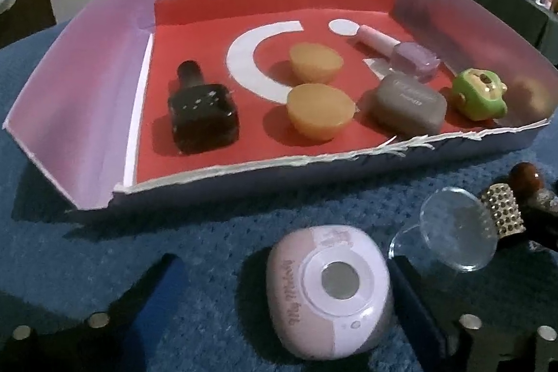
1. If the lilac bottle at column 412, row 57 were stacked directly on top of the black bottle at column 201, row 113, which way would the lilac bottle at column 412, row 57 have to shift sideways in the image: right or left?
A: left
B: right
A
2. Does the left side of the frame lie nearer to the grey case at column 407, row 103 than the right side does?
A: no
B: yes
A
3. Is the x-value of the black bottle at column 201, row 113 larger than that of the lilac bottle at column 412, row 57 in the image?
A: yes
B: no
B
